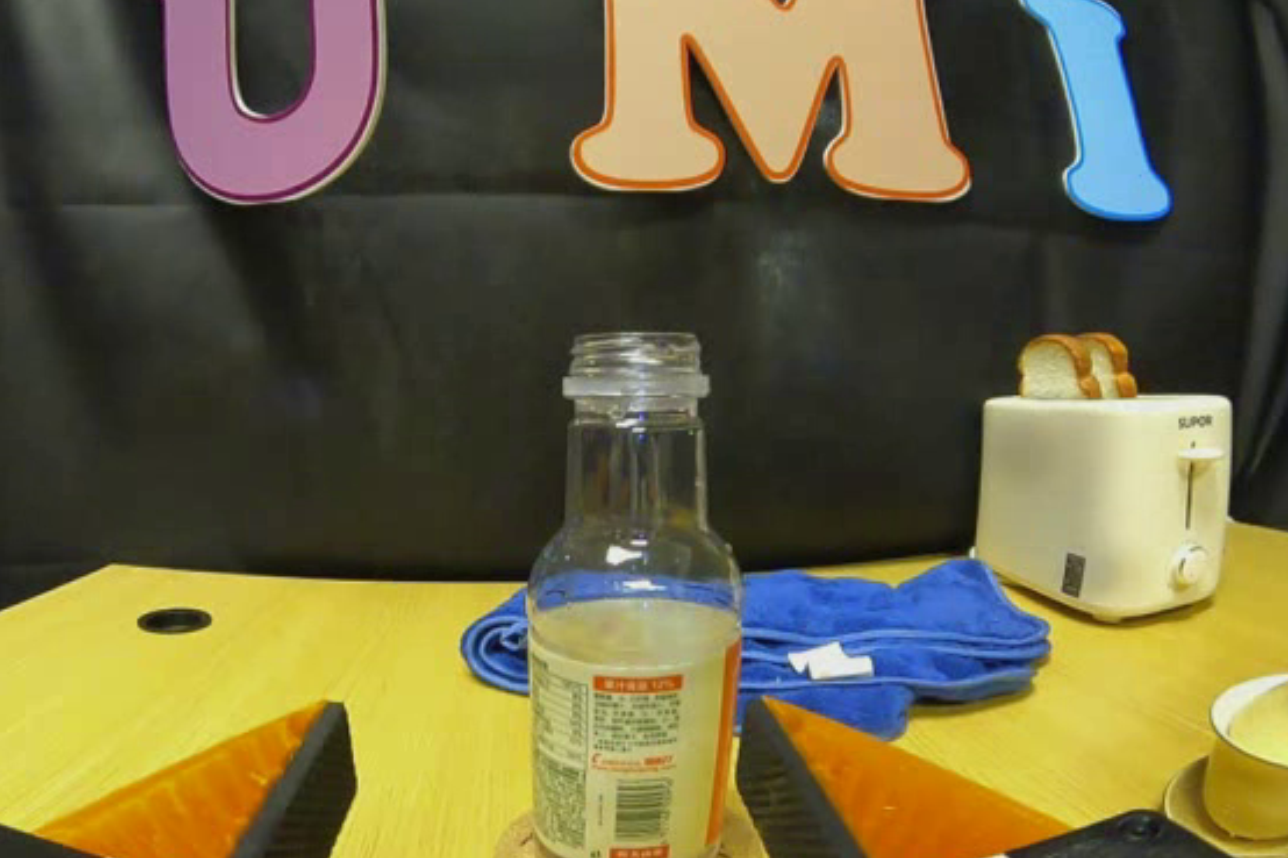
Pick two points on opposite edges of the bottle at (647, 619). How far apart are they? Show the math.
Physical span ≈ 5.5 cm
Endpoints: (531, 619), (740, 619)
Apparent span = 740 − 531 = 209 px
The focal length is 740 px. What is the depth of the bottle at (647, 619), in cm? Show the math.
Distance from the camera = focal length × physical span ÷ apparent span = 740 × 5.5 ÷ 209 = 19.5 cm
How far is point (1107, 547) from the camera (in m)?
0.358
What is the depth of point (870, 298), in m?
0.534
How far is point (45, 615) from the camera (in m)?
0.441
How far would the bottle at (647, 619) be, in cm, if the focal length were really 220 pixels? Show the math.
Distance from the camera = focal length × physical span ÷ apparent span = 220 × 5.5 ÷ 209 = 5.8 cm
